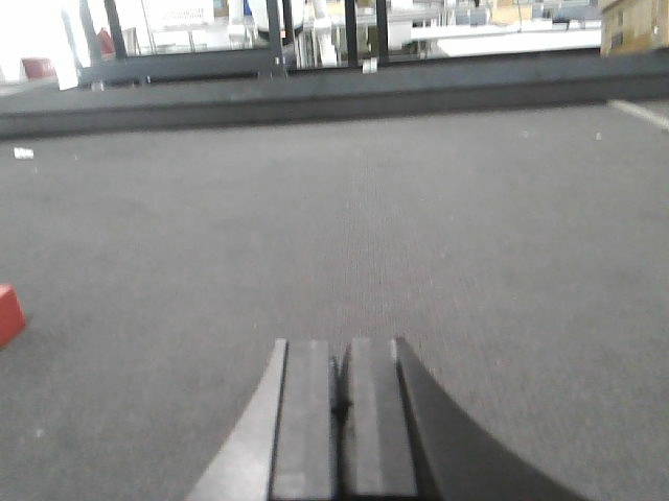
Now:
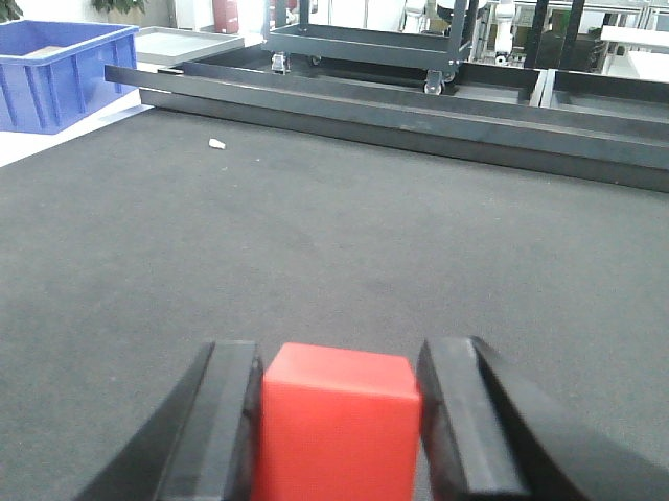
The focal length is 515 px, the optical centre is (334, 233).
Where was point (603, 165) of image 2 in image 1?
[430, 95]
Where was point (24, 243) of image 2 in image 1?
out of view
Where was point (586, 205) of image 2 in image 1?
[423, 128]
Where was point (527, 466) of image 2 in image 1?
on the gripper
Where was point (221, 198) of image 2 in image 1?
[30, 195]
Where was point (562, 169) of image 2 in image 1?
[395, 108]
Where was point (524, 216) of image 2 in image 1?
[368, 146]
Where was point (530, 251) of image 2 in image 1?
[379, 167]
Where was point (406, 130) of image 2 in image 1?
[237, 103]
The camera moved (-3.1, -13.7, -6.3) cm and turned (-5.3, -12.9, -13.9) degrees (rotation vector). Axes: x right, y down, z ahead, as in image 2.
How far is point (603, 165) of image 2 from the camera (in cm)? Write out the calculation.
Same point in image 1: (430, 95)
Lens distortion: small
Corrected for the turn = (430, 95) rotated by (5.3, 12.9, 13.9) degrees = (602, 75)
Disparity in y = 75 − 165 = -90 px
Pixels from centre = 75 − 233 = -158 px
Depth = (focal length × move down − pixels from centre × move ahead) / disparity = (515 × (-13.7) − (-158) × (-6.3)) / (-90) = (-7055.5 − 995.4) / (-90) = -8050.9 / (-90) = 89.5 cm
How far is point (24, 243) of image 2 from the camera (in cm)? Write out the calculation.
Same point in image 1: out of view, so can't triangulate
Estimated depth ≈ 67.3 cm
